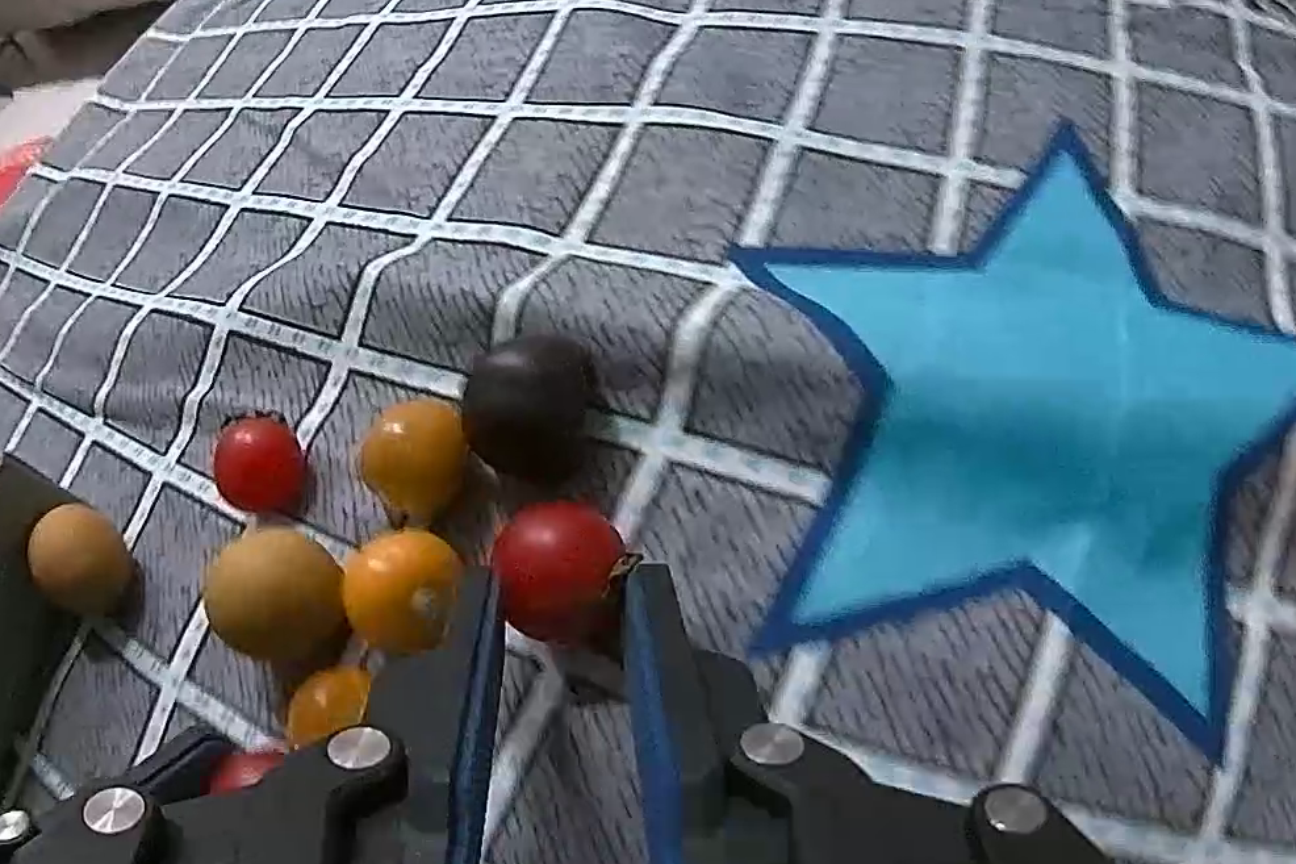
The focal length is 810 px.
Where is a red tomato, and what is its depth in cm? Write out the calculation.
Location: (560, 551)
Edge pixels: (533, 635), (572, 502)
Size in pixels = sqrt((572 - 533)^2 + (635 - 502)^2) = 139 px
Actual size: about 2.3 cm
Distance from the camera = focal length * actual size / size in pixels = 810 * 2.3 / 139 = 13.4 cm
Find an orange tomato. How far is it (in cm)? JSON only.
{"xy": [326, 706], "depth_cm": 12.6}
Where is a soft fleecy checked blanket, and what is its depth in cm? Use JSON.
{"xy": [823, 17], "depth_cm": 19.2}
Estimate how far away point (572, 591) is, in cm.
12.6
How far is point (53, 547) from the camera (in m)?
0.159
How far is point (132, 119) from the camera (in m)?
0.296
